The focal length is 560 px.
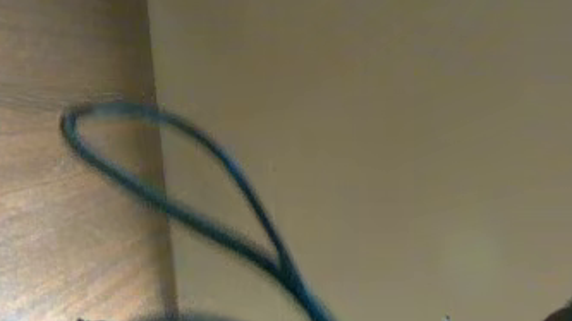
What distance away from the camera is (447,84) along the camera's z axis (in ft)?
2.49

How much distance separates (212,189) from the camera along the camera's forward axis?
2.888 ft

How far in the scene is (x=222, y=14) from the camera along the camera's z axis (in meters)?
0.84

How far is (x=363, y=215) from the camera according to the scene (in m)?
0.81

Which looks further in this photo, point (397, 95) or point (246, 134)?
point (246, 134)

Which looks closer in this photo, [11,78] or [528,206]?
[11,78]

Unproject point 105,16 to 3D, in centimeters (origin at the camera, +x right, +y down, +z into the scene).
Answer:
(-23.9, -19.2, 75.2)

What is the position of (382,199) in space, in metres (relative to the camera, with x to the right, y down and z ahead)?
(0.139, 0.057, 0.801)

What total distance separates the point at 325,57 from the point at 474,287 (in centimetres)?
39.0

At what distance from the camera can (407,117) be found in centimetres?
77.9

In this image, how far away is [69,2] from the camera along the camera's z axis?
2.216 feet

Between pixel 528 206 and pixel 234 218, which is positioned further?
pixel 234 218

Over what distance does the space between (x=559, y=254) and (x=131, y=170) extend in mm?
602

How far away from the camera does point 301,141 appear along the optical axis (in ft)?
2.72

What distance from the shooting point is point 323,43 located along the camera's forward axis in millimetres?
805

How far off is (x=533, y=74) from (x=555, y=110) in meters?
0.06

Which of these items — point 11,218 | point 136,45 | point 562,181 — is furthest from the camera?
point 136,45

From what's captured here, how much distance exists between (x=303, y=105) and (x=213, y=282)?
32.2 centimetres

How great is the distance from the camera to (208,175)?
0.88 m

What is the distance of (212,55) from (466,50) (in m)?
0.37

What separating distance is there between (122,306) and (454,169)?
492 mm

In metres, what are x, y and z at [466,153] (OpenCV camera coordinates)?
(0.249, -0.009, 0.761)

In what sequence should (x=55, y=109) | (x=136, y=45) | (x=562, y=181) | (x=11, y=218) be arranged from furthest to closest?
(x=136, y=45) > (x=562, y=181) > (x=55, y=109) > (x=11, y=218)
